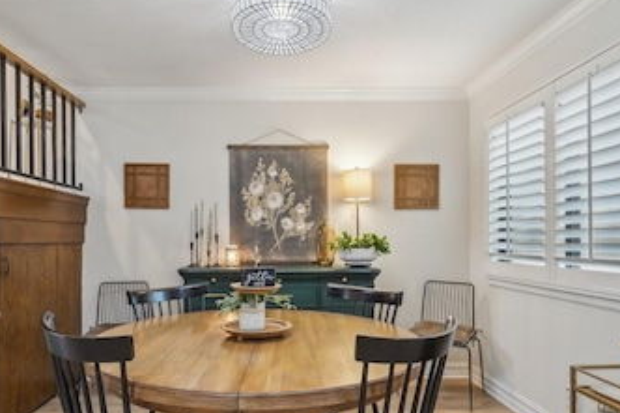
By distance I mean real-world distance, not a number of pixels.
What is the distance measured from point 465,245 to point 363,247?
42.0 inches

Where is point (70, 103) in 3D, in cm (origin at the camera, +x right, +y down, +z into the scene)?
(-214, -90, 421)

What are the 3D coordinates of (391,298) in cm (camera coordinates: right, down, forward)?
(45, 53, 276)

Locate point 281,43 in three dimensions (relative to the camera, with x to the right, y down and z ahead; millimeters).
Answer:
(-157, -810, 2488)

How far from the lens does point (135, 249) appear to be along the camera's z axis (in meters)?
4.29

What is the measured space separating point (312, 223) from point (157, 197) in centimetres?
143

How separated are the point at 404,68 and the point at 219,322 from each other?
8.36 feet

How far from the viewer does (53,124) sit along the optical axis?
3.95 meters

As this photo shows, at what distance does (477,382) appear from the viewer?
4095 mm

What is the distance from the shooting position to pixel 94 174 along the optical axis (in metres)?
4.31

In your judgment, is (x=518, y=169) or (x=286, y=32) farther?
(x=518, y=169)

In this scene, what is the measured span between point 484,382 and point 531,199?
1547 mm

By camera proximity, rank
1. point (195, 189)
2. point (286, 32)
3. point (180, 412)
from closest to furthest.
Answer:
1. point (180, 412)
2. point (286, 32)
3. point (195, 189)

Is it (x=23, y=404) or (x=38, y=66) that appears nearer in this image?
(x=23, y=404)

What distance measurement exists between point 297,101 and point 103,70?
166cm

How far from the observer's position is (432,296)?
4357mm

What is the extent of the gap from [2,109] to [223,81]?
5.60 ft

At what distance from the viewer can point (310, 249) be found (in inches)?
171

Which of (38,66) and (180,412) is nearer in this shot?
(180,412)

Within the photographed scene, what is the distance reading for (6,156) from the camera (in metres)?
3.44

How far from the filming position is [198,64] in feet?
12.3

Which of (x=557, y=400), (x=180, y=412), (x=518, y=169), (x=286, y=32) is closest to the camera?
(x=180, y=412)

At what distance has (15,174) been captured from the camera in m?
3.34
